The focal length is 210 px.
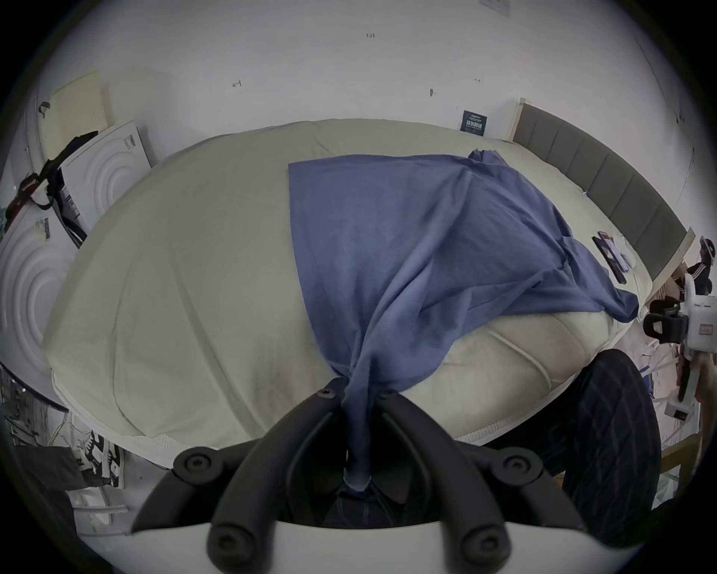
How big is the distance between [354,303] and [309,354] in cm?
6.2

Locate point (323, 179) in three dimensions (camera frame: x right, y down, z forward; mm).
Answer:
(-61, -190, 339)

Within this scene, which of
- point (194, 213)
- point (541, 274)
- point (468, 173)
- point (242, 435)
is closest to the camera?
point (242, 435)

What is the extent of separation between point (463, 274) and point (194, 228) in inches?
15.65

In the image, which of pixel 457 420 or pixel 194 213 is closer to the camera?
pixel 457 420

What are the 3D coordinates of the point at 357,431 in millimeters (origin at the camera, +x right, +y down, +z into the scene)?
(0, 66, 83)

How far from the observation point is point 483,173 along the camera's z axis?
0.402 meters

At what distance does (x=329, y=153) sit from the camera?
1.424 ft

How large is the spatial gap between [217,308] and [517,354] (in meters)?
0.315

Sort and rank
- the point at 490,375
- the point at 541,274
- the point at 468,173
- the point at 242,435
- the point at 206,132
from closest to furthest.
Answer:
the point at 242,435 → the point at 490,375 → the point at 541,274 → the point at 468,173 → the point at 206,132

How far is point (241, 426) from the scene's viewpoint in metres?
0.130

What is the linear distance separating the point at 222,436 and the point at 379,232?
276 millimetres

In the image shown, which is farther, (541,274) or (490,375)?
(541,274)

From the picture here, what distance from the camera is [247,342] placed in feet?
0.567

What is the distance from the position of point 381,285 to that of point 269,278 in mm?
120

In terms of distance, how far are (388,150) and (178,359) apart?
575 millimetres

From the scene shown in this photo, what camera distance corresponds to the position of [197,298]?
0.196 meters

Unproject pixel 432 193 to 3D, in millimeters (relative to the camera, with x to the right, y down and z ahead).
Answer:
(124, -159, 323)

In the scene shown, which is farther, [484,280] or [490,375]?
[484,280]

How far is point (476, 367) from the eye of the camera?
16.6 cm

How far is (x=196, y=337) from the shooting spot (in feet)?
0.556

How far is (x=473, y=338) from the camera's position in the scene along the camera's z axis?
0.596 feet

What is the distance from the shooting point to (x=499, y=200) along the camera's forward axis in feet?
1.090
